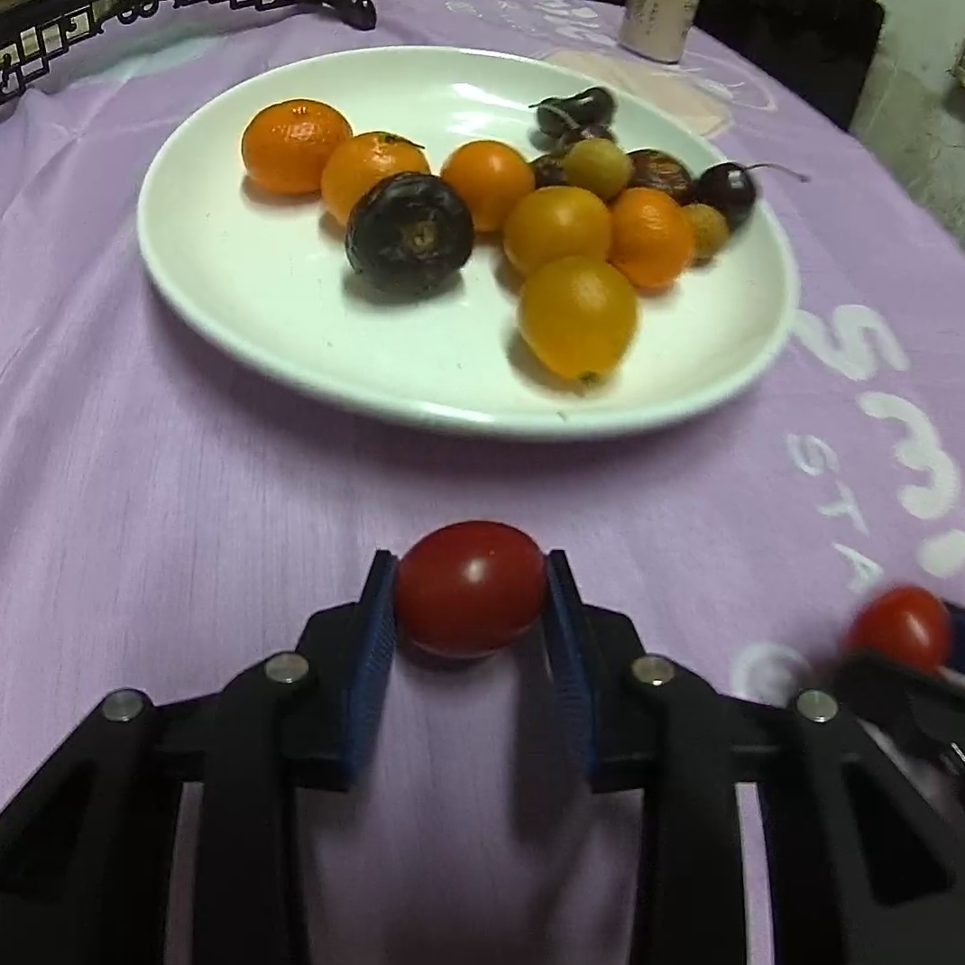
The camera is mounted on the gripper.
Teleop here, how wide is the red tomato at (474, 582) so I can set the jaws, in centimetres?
Roughly 3.0 cm.
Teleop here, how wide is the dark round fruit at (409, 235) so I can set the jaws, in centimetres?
Roughly 3.9 cm.
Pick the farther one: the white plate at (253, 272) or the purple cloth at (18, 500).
the white plate
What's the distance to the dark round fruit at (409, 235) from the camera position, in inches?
6.4 in, roughly.
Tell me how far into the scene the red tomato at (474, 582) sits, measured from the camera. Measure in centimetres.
Roughly 10.3 cm.
